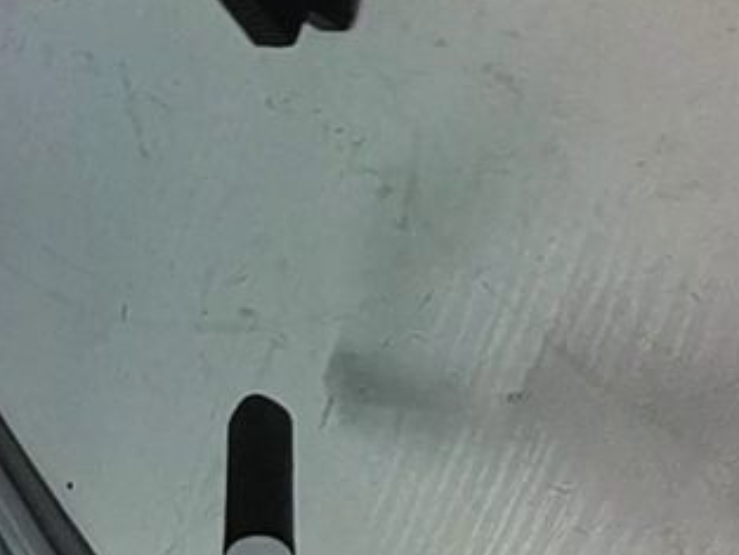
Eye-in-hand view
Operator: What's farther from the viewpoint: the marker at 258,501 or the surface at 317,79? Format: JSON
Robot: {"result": "surface at 317,79"}
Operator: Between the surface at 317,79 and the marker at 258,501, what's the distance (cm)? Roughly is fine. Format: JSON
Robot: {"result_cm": 9}
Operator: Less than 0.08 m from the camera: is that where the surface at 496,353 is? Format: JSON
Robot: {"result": false}
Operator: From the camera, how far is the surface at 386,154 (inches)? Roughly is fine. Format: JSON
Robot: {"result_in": 6}
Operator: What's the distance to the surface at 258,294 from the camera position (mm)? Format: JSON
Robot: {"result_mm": 184}
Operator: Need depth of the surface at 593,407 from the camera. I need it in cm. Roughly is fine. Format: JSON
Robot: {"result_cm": 13}
